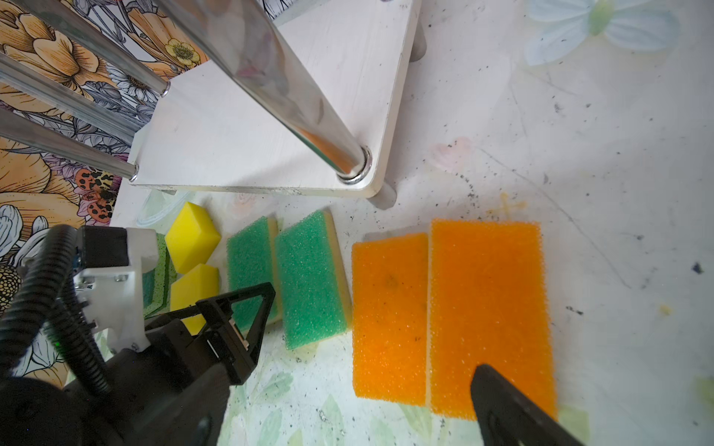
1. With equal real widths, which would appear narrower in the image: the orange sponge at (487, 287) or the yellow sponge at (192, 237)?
The yellow sponge
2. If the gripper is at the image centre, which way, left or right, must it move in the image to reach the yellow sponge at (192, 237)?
Left
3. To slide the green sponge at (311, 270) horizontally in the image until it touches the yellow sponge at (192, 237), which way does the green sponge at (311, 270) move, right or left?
Left
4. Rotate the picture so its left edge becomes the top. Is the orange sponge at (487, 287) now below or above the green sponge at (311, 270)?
Below
